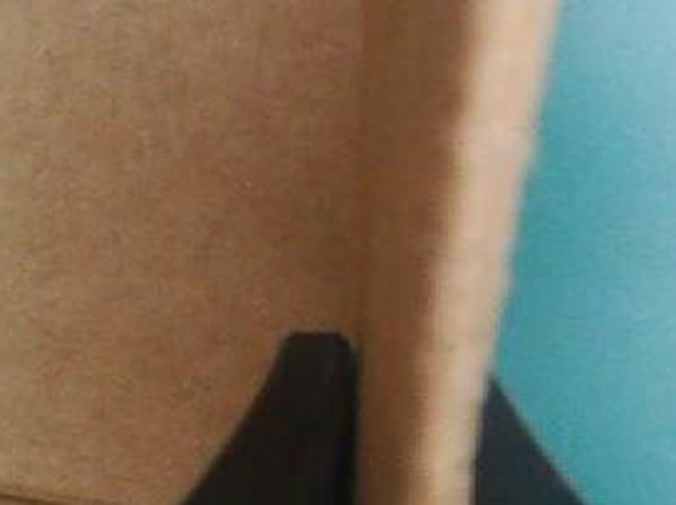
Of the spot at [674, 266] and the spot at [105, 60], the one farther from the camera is the spot at [674, 266].
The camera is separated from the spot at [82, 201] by 7.4 inches.
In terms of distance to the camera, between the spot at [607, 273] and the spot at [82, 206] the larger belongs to the spot at [607, 273].
